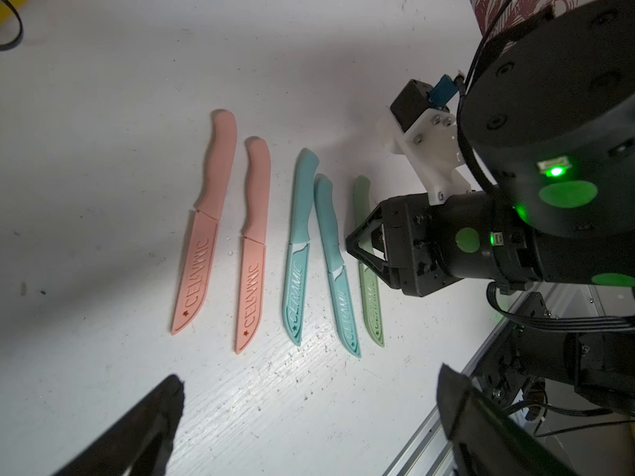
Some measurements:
1. depth check: the spot at pixel <603, 273> vs the spot at pixel <189, 25>, which is farther
spot at pixel <189, 25>
2. depth check: the spot at pixel <346, 235> vs the spot at pixel <118, 225>, which is farther
spot at pixel <346, 235>
3. depth check: the spot at pixel <566, 365> vs the spot at pixel <94, 221>, which is farther
spot at pixel <566, 365>
4. What is the distance between the spot at pixel <118, 225> and the spot at pixel <603, 273>, measured point to point, in cm? Number only.
28.3
